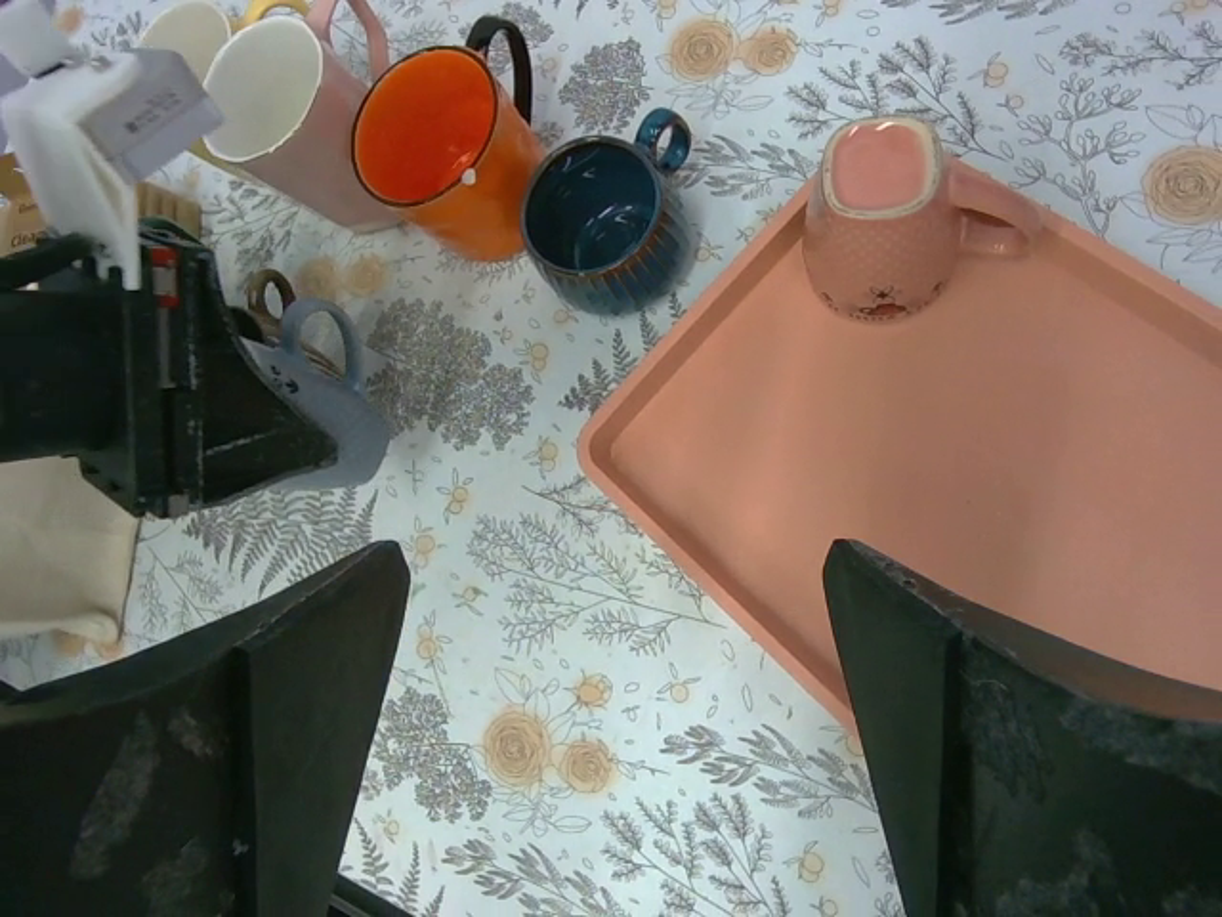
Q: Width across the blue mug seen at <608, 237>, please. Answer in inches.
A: 3.2
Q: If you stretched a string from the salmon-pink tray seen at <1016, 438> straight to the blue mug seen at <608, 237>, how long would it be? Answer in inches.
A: 9.4
